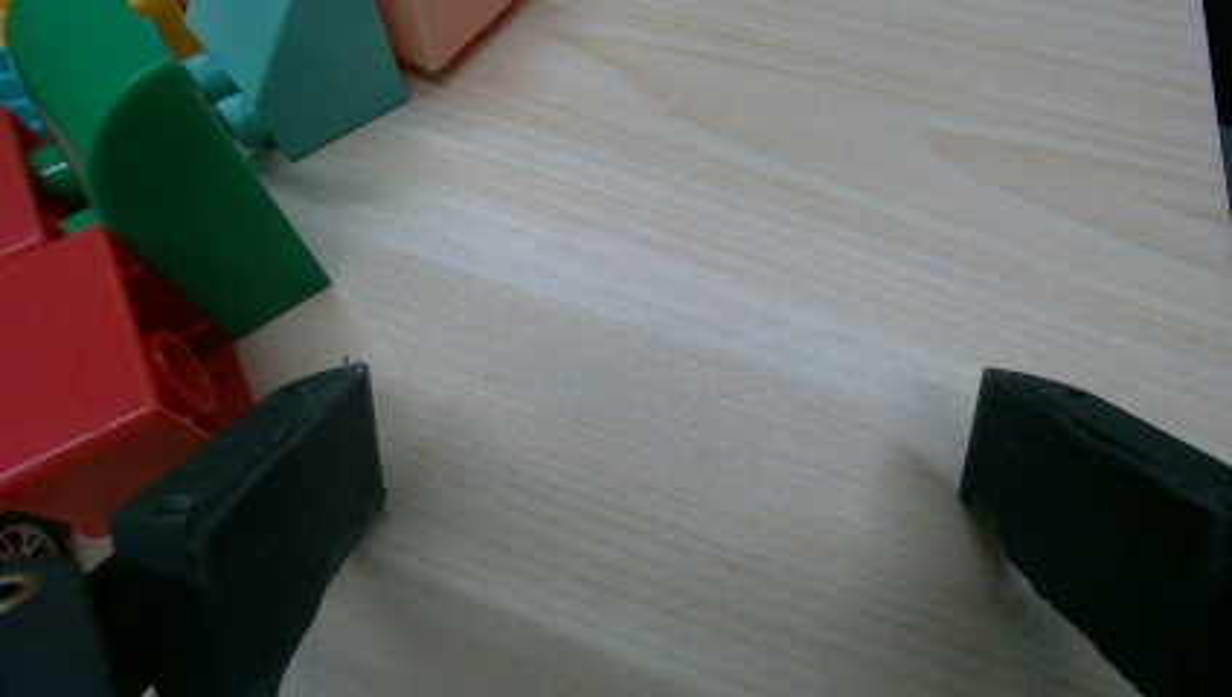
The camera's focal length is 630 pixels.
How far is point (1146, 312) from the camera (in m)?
0.114
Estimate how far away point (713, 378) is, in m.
0.107
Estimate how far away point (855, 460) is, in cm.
10.1
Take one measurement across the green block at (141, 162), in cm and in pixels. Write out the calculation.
Real size ≈ 1.8 cm
Edge pixels: (91, 198), (212, 113)
Size in the image = √((212 − 91)² + (198 − 113)²) = 148 px
